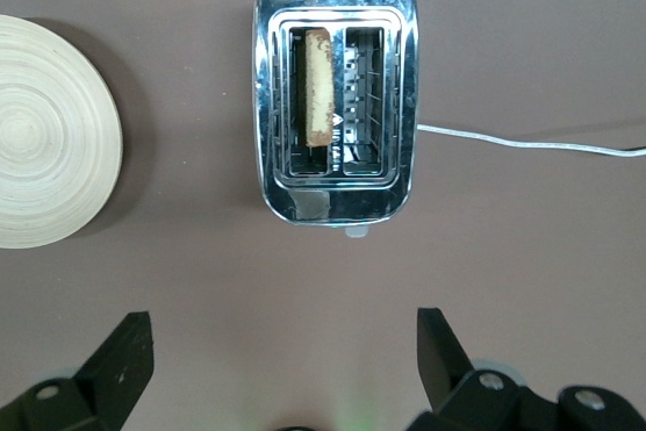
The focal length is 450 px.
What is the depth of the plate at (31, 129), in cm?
58.9
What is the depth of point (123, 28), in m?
0.582
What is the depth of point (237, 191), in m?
0.626
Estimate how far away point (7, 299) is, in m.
0.655
